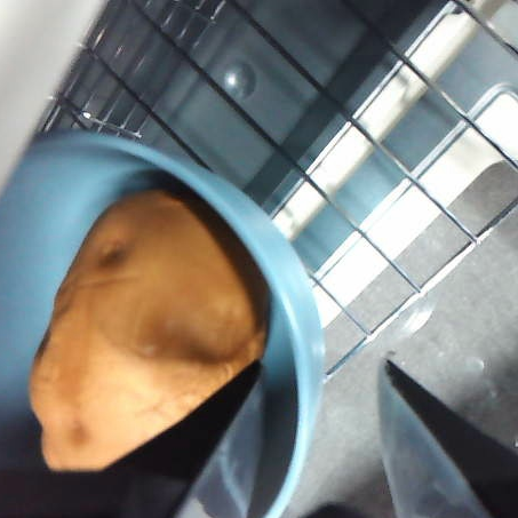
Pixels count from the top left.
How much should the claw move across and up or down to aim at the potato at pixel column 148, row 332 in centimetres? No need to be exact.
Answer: Left by 4 centimetres / up by 1 centimetre
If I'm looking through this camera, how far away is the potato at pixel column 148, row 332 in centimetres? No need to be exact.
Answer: 13 centimetres
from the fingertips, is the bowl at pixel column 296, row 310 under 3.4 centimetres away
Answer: Yes
